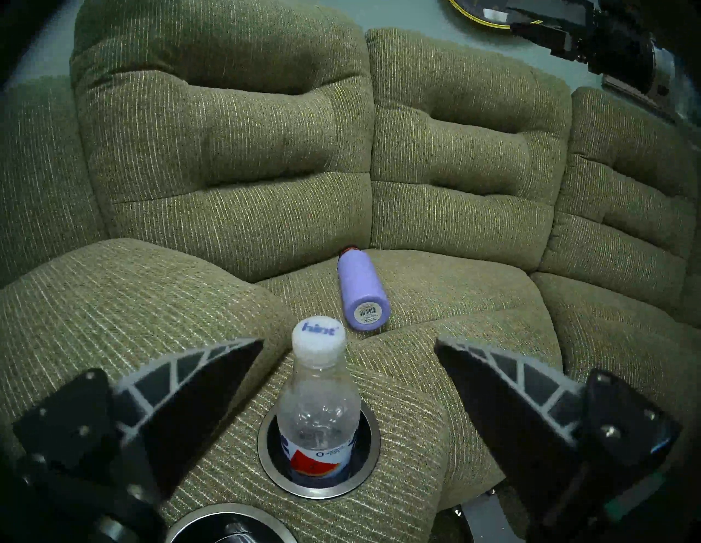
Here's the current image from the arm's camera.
Q: Tell me the distance from the viewpoint to the cup holder near (364,474).
A: Estimated at 19.8 cm.
Q: Depth reading at the barcode sticker near (366,312)?
A: It's 42.2 cm away.
Q: please estimate depth for point (360,198)
A: About 71.1 cm from the camera.
Q: Where along the depth axis is the lavender flask near (361,288), counting from the camera?
A: It's roughly 43.2 cm from the lens.
Q: How far into the scene is point (181,187), counting from the camera?
A: 44.5 cm, roughly.
Q: At what distance from the camera does point (581,133) appear?
A: Maybe 69.3 cm.
Q: Point (265,422) and point (340,318): which one is nearer to the camera?
A: Point (265,422) is closest.
Q: Check: point (383,519) nearer than 40 cm to camera? Yes or no?
A: Yes
